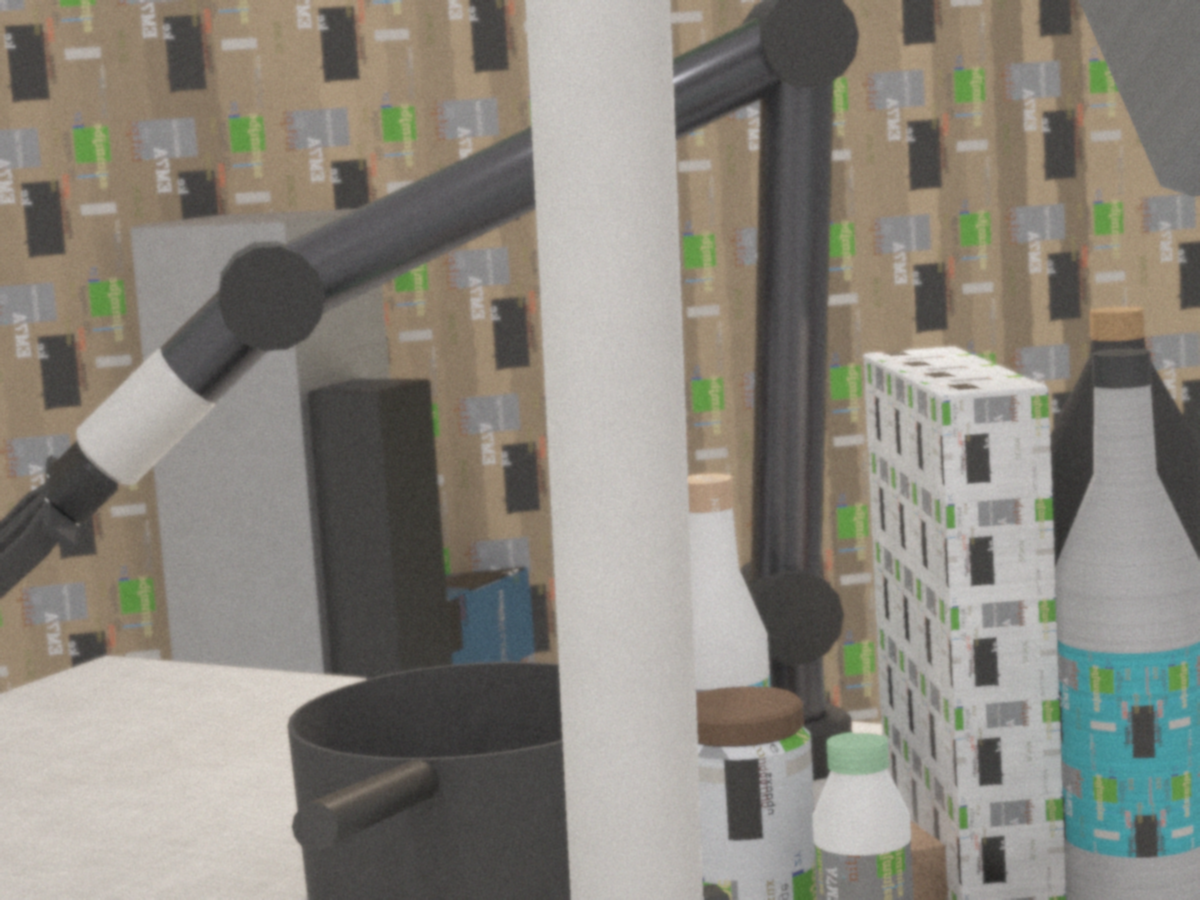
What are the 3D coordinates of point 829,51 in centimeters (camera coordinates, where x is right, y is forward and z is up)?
(14.4, 139.5, 24.9)

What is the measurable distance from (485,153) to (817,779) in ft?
1.510

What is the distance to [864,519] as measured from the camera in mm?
3747

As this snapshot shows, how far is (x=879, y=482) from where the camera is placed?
4.368 ft

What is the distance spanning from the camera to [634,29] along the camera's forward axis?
76.3 cm

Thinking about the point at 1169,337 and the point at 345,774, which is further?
the point at 1169,337

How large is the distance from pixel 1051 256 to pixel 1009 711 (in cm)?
266.0

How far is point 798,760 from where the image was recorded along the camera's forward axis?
1.169m

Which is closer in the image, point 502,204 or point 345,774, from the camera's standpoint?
point 345,774

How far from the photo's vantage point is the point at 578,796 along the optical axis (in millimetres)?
831

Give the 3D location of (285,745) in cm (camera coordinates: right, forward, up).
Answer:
(-22.9, 162.4, -21.5)

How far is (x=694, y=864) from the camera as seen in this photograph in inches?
33.09

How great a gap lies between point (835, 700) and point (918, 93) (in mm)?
1025

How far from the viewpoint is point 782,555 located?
1.448 m

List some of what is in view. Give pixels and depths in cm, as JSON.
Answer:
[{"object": "jar", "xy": [755, 793], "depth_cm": 115.8}]

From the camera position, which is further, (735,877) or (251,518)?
(251,518)

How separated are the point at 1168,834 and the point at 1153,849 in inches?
0.43

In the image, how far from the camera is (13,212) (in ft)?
11.193
